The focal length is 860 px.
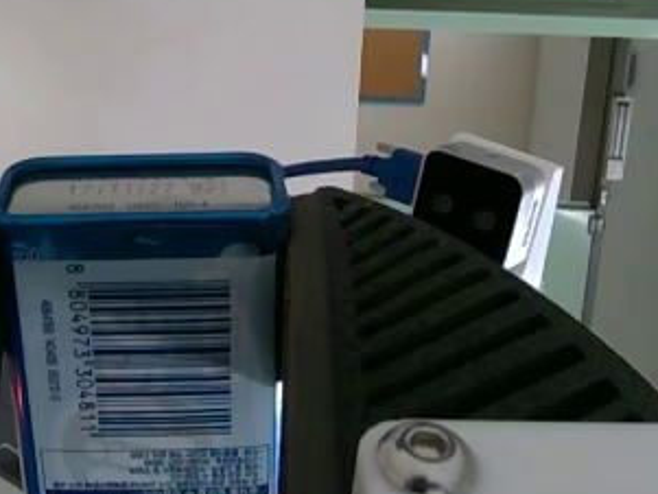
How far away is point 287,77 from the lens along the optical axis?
826 mm

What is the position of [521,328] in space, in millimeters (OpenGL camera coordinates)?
(20, -8, -97)

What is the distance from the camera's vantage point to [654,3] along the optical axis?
6.301 ft

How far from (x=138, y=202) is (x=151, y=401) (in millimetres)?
30

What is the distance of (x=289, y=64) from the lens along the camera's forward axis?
0.822m

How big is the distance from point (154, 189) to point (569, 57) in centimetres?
290.0

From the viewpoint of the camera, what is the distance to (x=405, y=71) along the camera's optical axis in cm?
308.9

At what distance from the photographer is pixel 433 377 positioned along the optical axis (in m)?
0.090

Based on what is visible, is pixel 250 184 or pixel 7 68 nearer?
pixel 250 184

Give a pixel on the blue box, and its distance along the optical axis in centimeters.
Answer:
(147, 425), 12.4 centimeters

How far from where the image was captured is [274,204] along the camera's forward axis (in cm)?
11.4

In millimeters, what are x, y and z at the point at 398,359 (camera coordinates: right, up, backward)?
(7, -11, -91)

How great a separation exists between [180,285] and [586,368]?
0.051 m

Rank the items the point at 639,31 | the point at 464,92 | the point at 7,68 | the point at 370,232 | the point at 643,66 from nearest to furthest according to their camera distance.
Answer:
the point at 370,232 → the point at 7,68 → the point at 639,31 → the point at 643,66 → the point at 464,92

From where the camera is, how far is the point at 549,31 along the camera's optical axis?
175.3 centimetres

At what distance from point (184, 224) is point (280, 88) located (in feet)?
2.416

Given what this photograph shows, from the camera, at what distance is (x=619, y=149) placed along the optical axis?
2.763m

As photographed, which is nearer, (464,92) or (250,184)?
(250,184)
